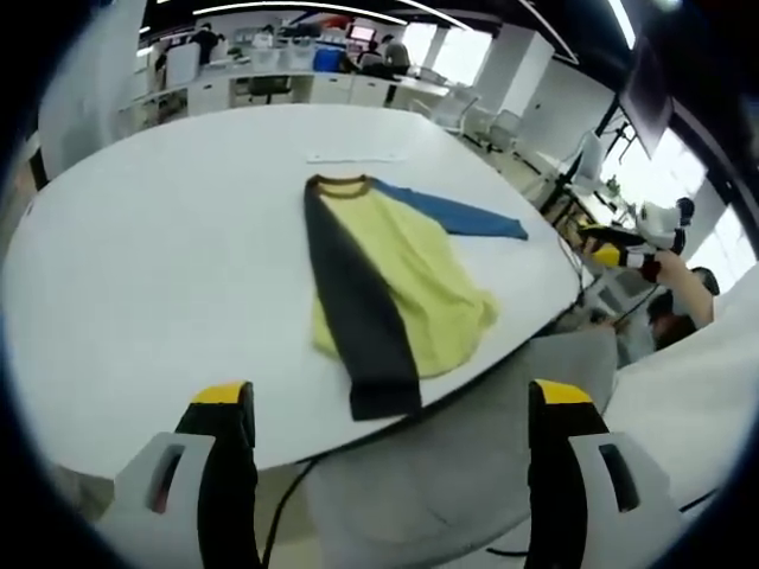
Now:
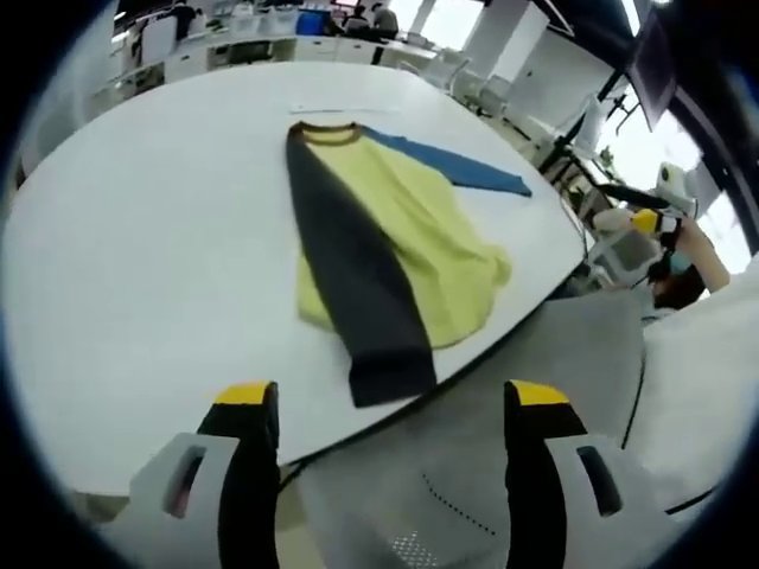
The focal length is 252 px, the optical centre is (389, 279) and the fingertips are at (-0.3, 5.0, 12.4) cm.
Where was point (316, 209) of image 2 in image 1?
[328, 256]
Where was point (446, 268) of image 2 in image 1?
[436, 311]
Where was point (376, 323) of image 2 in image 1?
[373, 355]
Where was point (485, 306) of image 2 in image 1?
[470, 344]
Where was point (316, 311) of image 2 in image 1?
[326, 343]
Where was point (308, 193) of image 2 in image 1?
[322, 242]
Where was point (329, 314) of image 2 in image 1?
[336, 346]
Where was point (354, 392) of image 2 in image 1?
[353, 408]
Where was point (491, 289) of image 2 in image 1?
[477, 330]
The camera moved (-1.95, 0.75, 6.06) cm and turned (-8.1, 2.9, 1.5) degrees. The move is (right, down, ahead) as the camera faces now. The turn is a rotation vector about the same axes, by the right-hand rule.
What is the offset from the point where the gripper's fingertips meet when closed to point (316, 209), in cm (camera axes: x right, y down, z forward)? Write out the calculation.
Same point in image 1: (328, 256)
Lens distortion: too large to triangulate
Depth ≈ 29.2 cm
Right of the camera ≈ -9.0 cm
Down from the camera ≈ -8.6 cm
Offset = (right, down, depth) - fingertips = (-9.0, -8.6, 29.2) - (-0.3, 5.0, 12.4) = (-8.7, -13.6, 16.8) cm
Between the fingers? no
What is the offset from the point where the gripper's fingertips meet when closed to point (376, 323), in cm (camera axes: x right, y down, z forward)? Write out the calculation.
Same point in image 1: (373, 355)
Lens distortion: small
Without the rotation = (373, 355) rotated by (8.1, -2.9, -1.5) degrees = (362, 318)
Disparity in x = 362 - 376 = -14 px
Pixels from centre = 362 - 389 = -27 px
Depth = (focal length × move right - pixels from centre × move ahead) / disparity = (252 × (-1.95) - (-27) × 6.06) / (-14) = (-491.4 - (-163.62)) / (-14) = -327.78 / (-14) = 23.4 cm
Right of the camera = (x - centre x) × depth / focal length = (376 - 389) × 23.4 / 252 = -1.2 cm
Down from the camera = (y - centre y) × depth / focal length = (323 - 279) × 23.4 / 252 = 4.1 cm
Offset = (right, down, depth) - fingertips = (-1.2, 4.1, 23.4) - (-0.3, 5.0, 12.4) = (-0.9, -0.9, 11.0) cm
Between the fingers? no
